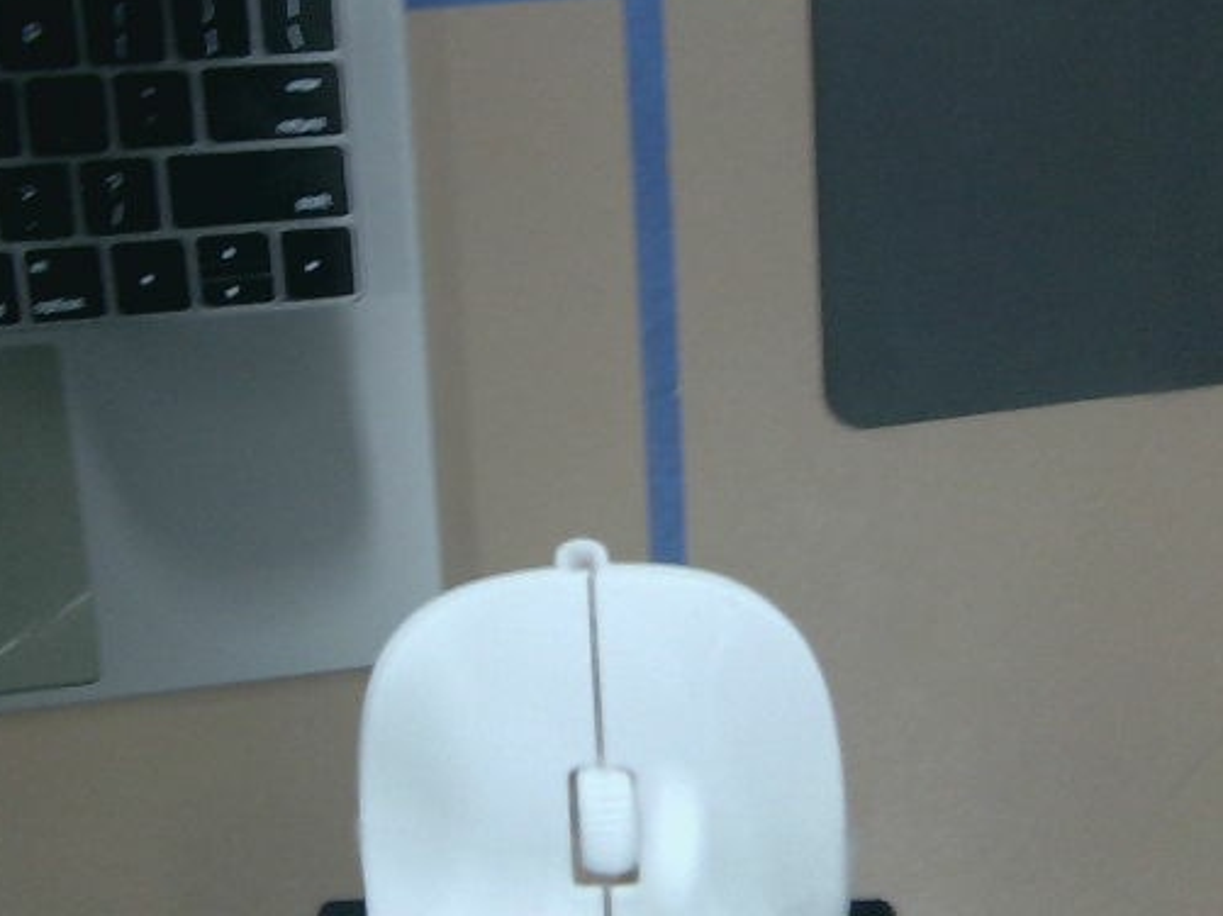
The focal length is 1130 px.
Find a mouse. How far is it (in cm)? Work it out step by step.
Pixel: (602, 739)
Opposite edges: (361, 727), (836, 727)
Size in the image = 836 - 361 = 475 px
True size ≈ 6.9 cm
Distance = focal length × true size / size in the image = 1130 × 6.9 / 475 = 16.4 cm
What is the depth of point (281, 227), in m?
0.267
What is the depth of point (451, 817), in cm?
15.4
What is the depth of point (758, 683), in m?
0.162
